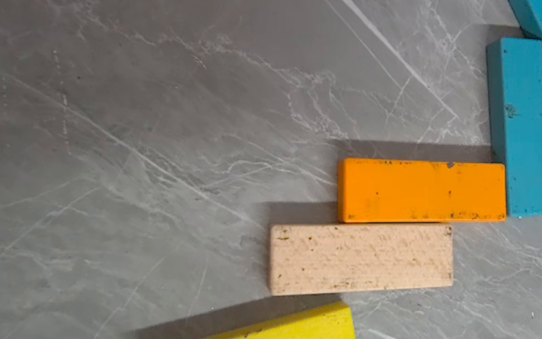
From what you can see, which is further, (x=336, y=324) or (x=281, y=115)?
(x=281, y=115)

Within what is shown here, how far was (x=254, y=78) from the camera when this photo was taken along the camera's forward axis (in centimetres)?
22.4

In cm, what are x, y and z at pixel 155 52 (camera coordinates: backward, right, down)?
(-22.2, -4.6, -4.6)

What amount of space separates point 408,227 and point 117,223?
12.6 centimetres

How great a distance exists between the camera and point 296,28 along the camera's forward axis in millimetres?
228

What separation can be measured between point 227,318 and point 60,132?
0.099 metres

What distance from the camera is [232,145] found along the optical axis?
0.220m

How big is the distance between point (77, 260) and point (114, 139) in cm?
4.8

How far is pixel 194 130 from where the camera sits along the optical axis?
0.722 ft

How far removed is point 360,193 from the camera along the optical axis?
209 millimetres

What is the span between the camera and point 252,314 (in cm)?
21.4

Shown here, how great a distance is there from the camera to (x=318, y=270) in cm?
20.4

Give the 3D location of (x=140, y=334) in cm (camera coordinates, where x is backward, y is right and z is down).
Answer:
(-21.0, -5.2, 6.6)

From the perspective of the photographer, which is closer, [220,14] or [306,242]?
[306,242]

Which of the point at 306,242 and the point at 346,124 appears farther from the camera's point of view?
the point at 346,124

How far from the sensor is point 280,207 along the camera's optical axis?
219 millimetres

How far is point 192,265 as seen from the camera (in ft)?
0.703

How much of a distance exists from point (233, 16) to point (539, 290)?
8.17 inches

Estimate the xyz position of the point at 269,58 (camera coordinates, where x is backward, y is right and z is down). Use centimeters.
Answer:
(-22.6, 0.2, -4.8)

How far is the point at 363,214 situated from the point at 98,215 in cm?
11.1

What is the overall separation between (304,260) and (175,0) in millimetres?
121
